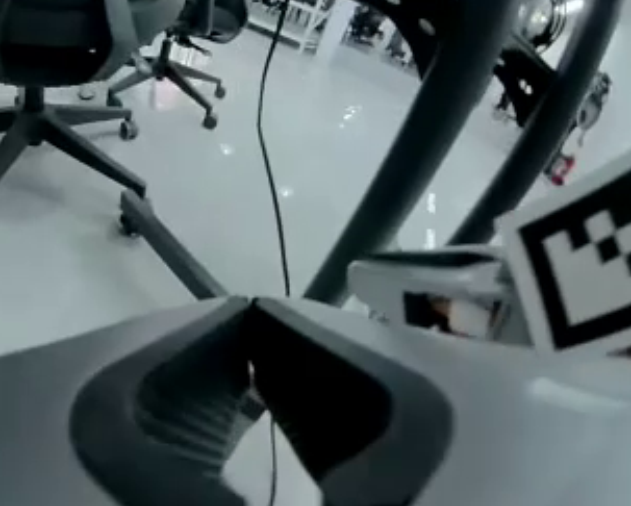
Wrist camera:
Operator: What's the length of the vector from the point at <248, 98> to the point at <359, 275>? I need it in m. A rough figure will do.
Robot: 1.51 metres.
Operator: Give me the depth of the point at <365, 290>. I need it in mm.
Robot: 241 millimetres.
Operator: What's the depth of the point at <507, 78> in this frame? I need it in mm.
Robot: 359 millimetres.
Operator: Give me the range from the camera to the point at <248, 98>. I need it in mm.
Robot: 1469 millimetres.
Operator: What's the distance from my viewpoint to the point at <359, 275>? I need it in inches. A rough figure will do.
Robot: 10 inches.
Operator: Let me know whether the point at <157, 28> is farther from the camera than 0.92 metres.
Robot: No.
